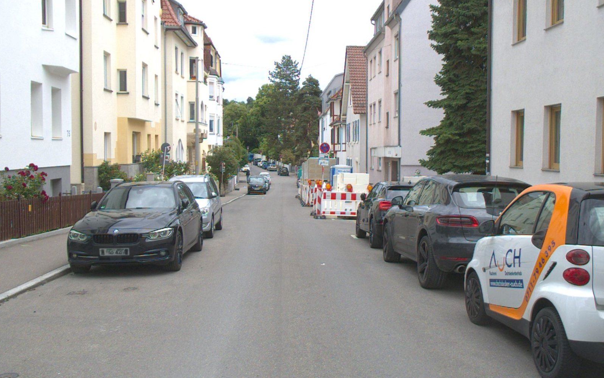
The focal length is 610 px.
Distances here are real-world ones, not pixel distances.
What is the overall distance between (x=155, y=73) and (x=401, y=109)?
14727 millimetres

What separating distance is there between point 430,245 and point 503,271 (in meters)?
2.67

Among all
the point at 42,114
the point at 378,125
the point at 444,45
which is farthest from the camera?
the point at 378,125

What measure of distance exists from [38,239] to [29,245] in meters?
0.80

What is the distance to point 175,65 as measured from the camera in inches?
1641

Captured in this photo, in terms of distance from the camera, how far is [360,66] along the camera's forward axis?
1950 inches

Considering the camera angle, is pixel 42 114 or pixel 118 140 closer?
pixel 42 114

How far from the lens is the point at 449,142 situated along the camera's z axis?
2337 cm

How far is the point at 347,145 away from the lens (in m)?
56.0

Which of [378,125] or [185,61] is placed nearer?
[378,125]

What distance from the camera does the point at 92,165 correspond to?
84.5ft

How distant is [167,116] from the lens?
41.3 meters

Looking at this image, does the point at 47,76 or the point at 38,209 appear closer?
the point at 38,209

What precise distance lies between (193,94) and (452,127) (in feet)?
93.4

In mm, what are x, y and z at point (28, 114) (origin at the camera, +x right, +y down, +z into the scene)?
(-7862, -2054, 17413)

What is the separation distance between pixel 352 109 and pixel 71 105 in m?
33.8

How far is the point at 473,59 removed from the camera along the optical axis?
23098mm

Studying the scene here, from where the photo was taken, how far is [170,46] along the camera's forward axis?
41.1 m

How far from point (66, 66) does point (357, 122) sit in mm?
31923

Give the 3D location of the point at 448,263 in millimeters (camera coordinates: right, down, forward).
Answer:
(1992, 963, 8325)

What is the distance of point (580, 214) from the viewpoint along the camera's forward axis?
4.94 metres

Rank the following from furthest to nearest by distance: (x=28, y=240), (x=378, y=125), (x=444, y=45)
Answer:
(x=378, y=125)
(x=444, y=45)
(x=28, y=240)

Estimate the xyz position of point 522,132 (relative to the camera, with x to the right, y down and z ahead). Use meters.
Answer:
(5.47, -1.32, 15.09)
